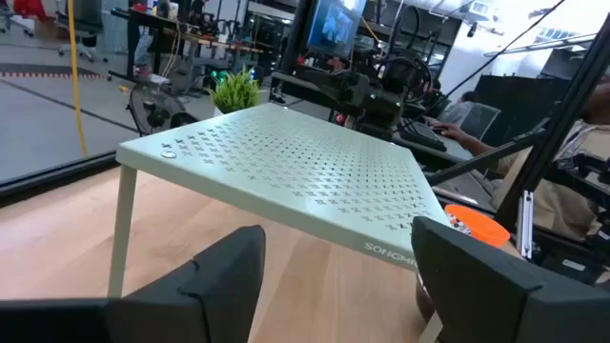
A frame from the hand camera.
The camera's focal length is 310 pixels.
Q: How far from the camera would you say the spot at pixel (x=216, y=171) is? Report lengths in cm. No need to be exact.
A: ~20 cm.
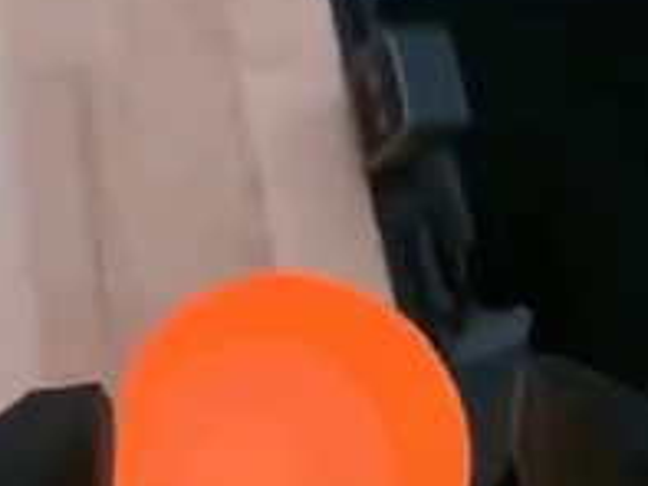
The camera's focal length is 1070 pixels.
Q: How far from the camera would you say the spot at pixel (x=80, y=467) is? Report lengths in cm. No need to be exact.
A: ~9 cm.
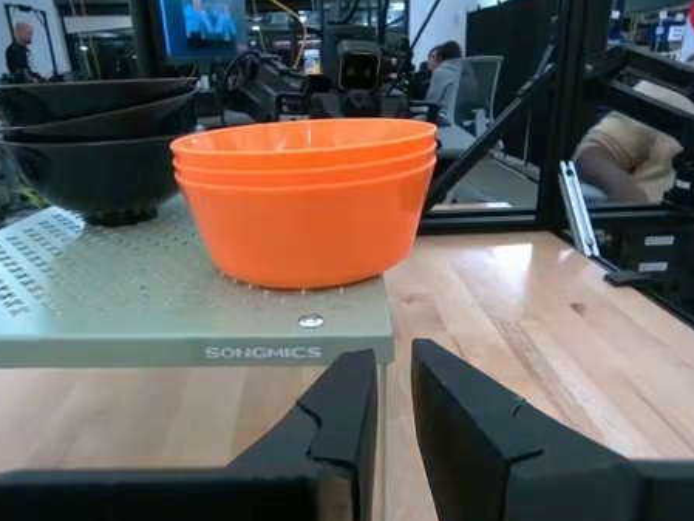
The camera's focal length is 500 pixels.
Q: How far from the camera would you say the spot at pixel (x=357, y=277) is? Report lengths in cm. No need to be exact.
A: ~21 cm.
